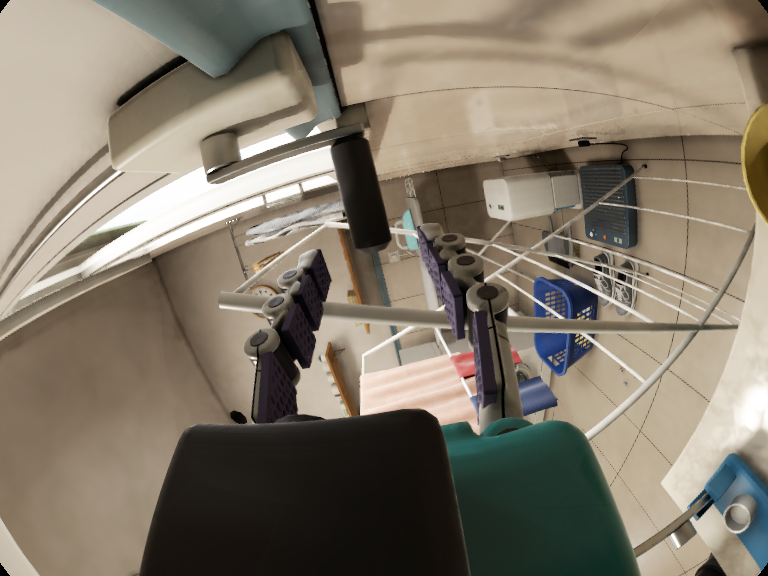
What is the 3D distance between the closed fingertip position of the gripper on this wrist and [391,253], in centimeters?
209.4

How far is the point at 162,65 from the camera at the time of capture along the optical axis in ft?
0.27

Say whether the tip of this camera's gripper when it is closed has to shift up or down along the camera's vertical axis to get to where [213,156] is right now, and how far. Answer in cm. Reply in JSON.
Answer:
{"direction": "up", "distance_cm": 6.3}

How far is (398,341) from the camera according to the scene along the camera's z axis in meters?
2.47

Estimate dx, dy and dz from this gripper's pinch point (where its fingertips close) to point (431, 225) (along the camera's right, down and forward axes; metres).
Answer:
(0.032, -0.024, 0.000)

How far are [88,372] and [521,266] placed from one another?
345.2 centimetres

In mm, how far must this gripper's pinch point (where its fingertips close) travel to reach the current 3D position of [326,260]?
2131

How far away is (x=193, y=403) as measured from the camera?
2.18 meters

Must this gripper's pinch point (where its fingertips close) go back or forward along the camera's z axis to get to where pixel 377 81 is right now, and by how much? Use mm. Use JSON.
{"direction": "forward", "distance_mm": 52}

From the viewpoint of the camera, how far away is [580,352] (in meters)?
1.51

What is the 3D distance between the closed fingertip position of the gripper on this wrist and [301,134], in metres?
0.18

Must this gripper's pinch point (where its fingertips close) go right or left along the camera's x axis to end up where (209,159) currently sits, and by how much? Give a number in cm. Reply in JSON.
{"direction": "left", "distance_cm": 9.1}

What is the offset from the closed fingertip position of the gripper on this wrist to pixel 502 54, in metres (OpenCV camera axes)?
(0.103, -0.181, 0.014)

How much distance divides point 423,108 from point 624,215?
115.9 cm

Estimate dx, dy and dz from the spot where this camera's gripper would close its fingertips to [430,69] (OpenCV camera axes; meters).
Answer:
(0.046, -0.176, 0.041)

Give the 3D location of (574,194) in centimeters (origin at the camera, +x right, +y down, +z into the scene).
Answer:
(101.6, -49.9, 122.7)

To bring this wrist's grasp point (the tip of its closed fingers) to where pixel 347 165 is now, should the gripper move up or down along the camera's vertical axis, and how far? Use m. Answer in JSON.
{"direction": "up", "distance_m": 0.052}

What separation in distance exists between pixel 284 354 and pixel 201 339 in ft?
9.53

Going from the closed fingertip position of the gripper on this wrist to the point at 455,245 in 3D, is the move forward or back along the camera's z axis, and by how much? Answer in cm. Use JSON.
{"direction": "back", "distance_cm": 2.3}

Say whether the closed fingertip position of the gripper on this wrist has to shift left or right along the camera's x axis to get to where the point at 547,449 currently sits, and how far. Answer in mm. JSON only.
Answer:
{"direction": "right", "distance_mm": 31}
